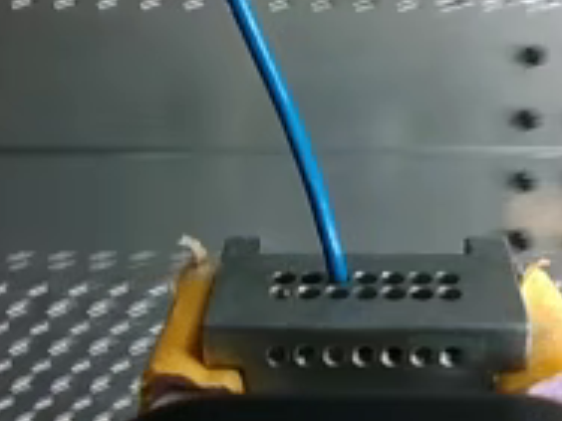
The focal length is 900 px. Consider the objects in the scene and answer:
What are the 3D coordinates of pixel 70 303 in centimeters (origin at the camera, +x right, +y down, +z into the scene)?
(-10.5, 4.6, 46.4)

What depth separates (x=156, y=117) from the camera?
43.7cm

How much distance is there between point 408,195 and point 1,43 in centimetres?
20.6

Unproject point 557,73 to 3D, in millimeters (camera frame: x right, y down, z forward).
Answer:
(131, -65, 416)

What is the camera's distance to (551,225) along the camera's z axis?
0.434 meters

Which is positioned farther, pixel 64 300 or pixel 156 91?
pixel 64 300

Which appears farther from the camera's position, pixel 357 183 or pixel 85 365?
pixel 85 365

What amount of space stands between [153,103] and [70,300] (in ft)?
0.361

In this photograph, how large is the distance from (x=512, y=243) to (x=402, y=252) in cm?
5.5

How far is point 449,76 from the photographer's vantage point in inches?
16.56

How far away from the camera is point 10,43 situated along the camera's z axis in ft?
1.423

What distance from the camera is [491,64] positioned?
41.8cm

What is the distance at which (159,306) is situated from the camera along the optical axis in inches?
18.16

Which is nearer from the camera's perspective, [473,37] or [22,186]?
[473,37]

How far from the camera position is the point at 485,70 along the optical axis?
0.419m

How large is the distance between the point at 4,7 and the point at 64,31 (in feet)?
0.095

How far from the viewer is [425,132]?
0.428 meters
